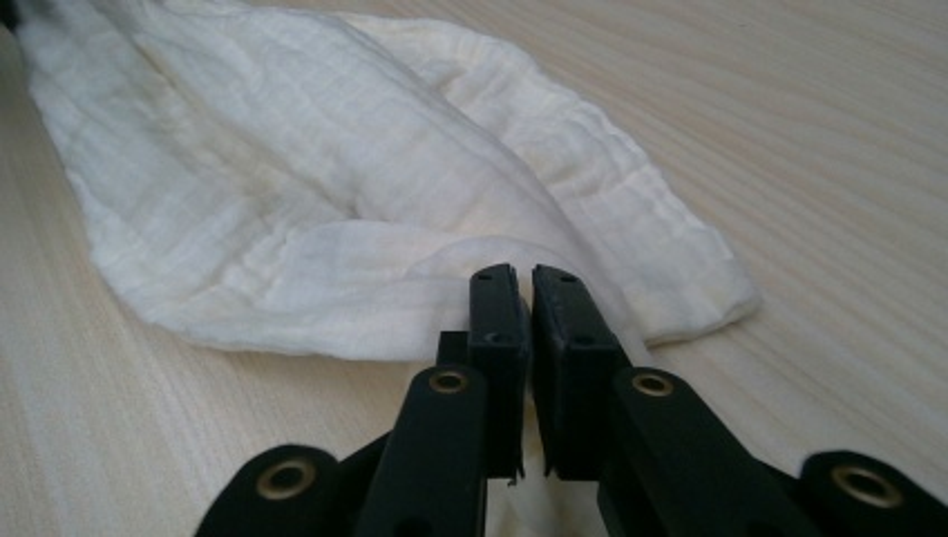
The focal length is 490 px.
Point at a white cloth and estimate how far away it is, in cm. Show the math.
Pixel: (320, 159)
Edges: (64, 161), (686, 211)
Apparent size = sqrt((686 - 64)**2 + (211 - 161)**2) = 624 px
Real size ~ 21.4 cm
Distance from the camera = focal length * real size / apparent size = 490 * 21.4 / 624 = 16.8 cm
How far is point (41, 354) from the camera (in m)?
0.143
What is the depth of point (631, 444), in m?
0.061
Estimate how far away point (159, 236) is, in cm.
14.7
